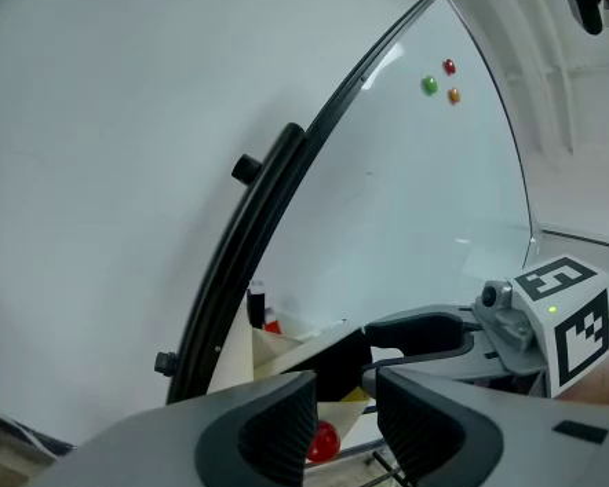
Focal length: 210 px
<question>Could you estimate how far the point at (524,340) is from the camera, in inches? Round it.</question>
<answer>3 inches</answer>
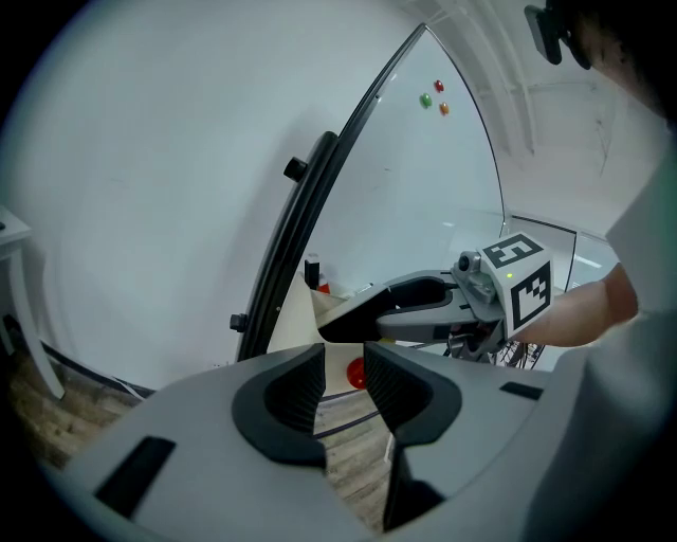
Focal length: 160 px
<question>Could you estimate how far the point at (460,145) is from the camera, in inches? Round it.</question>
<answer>12 inches</answer>
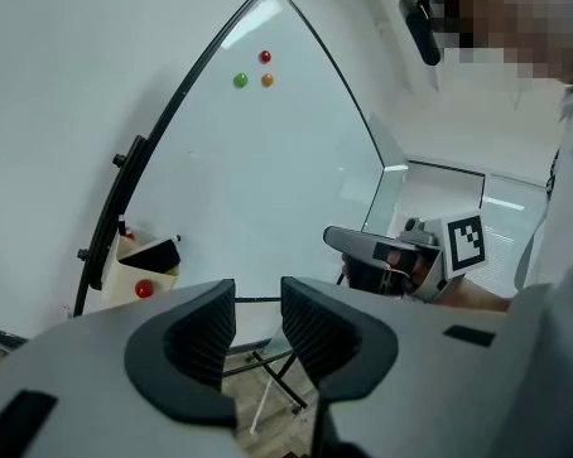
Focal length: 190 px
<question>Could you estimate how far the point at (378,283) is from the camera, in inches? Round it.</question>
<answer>9 inches</answer>
